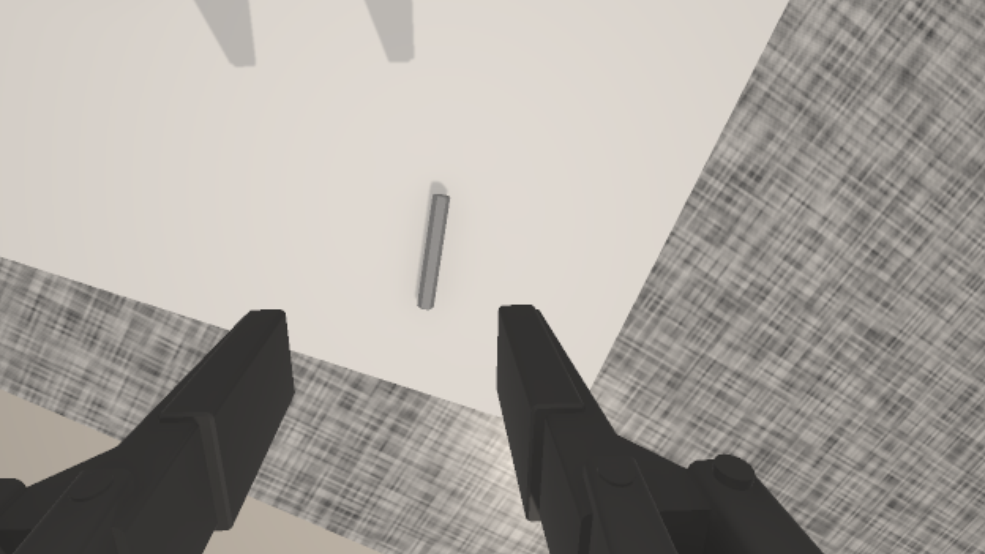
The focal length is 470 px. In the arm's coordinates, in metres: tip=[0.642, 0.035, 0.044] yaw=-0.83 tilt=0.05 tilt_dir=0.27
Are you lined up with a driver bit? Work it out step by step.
Driver bit: at (433, 251)
Spot straight below the gripper: (406, 247)
Error right in the picture ≈ 0.012 m
Error up in the picture ≈ 0.000 m
Picture right, in the arm's axes = (cos(yaw), sin(yaw)) = (cos(-0.83), sin(-0.83)) = (0.675, -0.738)
Picture up, in the arm's axes = (-sin(yaw), cos(yaw)) = (0.738, 0.675)
Move = error right × picture right + error up × picture up = 0.012 × (0.675, -0.738) + 0.000 × (0.738, 0.675) = (0.008, -0.009) m
New position = tip + move = (0.642, 0.035) + (0.008, -0.009) = (0.650, 0.026) m
Distance to move = √(0.008² + (-0.009)²) = 0.012 m
Lined up (within 0.02 m)? 0.012 < 0.02, so yes
